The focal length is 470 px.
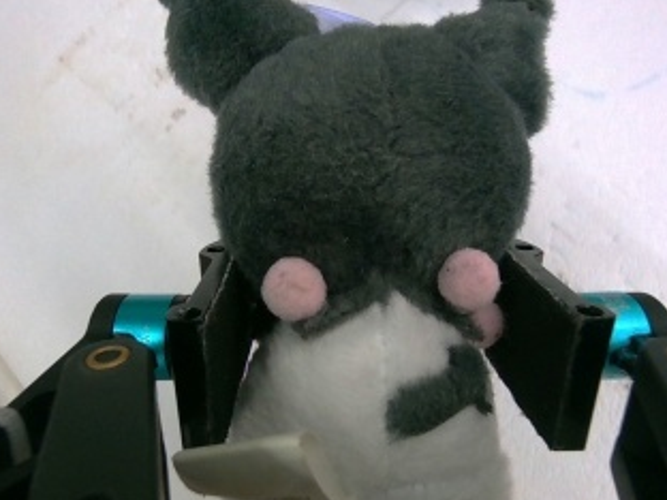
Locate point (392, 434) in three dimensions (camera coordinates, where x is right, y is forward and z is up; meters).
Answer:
(0.009, 0.073, -0.029)

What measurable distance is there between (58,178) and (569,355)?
27.9cm

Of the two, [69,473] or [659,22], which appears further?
[659,22]

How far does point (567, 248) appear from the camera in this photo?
0.213m

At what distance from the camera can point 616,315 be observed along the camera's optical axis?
0.081m

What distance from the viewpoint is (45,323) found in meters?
0.238

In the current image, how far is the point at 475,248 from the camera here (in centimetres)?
7.5

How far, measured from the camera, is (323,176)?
69 millimetres

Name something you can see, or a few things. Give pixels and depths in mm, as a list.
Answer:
- plush toy [377, 210]: 70 mm

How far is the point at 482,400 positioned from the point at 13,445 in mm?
71

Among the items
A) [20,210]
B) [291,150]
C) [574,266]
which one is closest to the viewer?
[291,150]

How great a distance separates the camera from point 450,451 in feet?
0.247

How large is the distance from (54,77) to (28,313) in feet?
0.493

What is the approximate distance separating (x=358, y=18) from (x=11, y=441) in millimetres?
263

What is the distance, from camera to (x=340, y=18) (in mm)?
262

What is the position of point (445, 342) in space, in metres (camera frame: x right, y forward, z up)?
(0.018, 0.077, -0.015)

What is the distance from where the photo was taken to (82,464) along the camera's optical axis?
47 millimetres

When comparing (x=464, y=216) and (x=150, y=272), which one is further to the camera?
(x=150, y=272)
